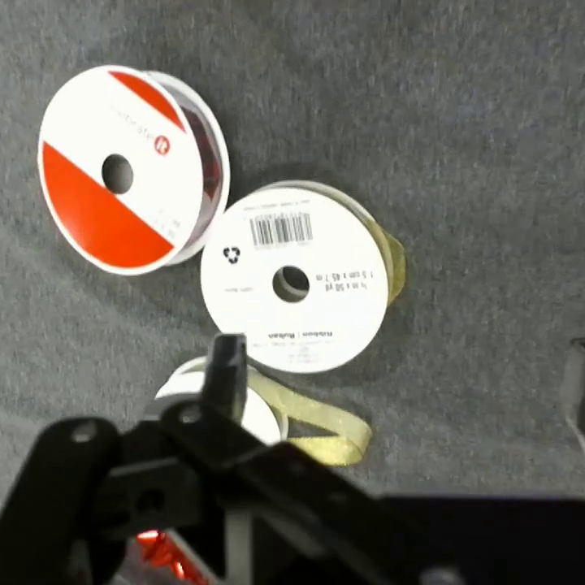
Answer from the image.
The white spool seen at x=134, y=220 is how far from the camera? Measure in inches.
Approximately 11.7in.
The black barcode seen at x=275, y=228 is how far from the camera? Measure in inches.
Approximately 11.7in.
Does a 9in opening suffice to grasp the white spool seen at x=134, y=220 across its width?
Yep.
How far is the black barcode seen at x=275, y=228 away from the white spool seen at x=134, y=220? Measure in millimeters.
Approximately 71mm.
